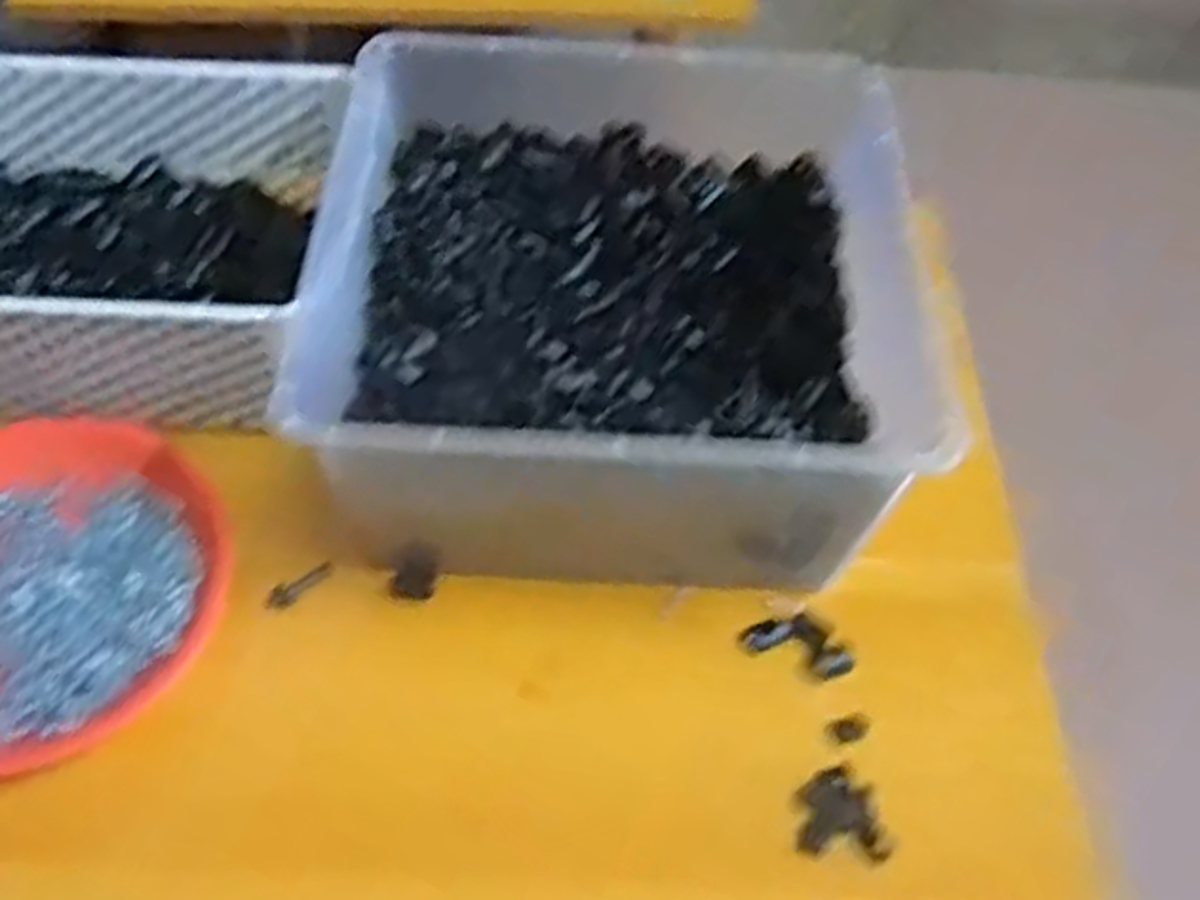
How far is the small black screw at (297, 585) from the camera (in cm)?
61.8
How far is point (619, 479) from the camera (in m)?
0.590
